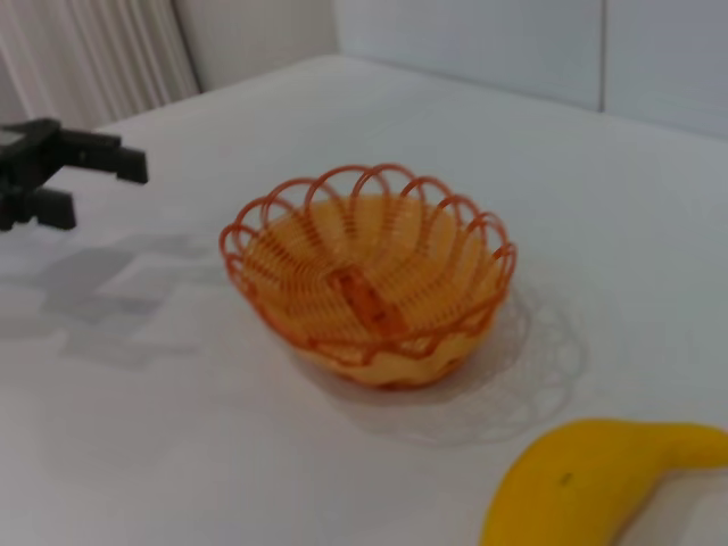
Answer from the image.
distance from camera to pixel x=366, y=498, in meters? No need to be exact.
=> 0.25 m
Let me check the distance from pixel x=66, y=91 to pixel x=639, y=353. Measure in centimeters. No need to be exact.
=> 167 cm
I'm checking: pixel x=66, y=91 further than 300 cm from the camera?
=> no
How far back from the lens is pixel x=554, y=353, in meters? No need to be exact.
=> 0.30 m
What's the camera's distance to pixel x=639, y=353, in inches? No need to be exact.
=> 12 in
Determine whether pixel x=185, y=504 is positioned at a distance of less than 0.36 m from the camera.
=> yes
